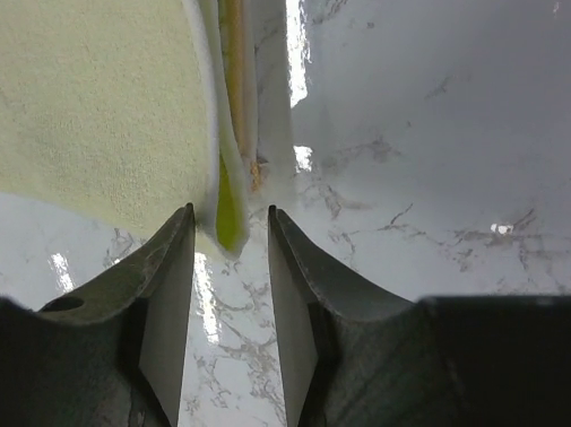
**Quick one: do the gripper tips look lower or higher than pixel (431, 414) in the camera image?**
higher

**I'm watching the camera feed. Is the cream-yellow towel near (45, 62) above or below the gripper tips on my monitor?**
above

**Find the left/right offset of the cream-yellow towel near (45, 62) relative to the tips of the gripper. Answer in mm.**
77 to the left

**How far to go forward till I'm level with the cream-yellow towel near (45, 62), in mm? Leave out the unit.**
69

